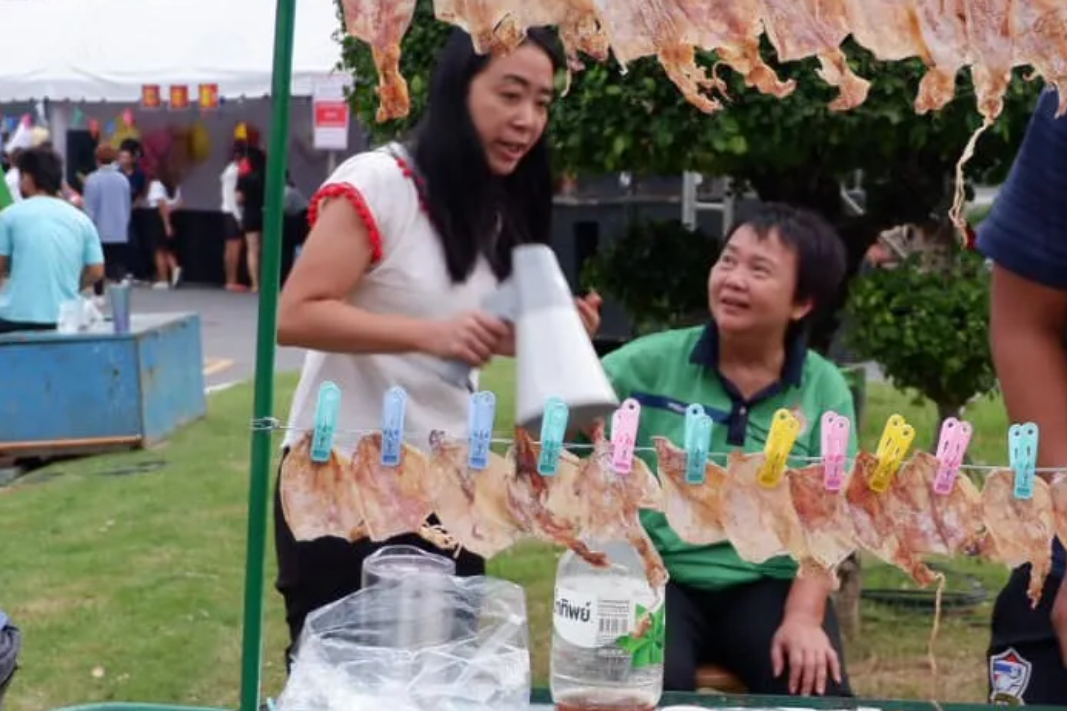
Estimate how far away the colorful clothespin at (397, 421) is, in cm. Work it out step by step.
Edge pixels: (398, 386), (389, 467)
Actual size ≈ 7.7 cm
Apparent size = √((398 - 389)² + (467 - 386)²) = 81 px
Focal length ≈ 1810 px
Depth = focal length · actual size / apparent size = 1810 · 7.7 / 81 = 172.1 cm
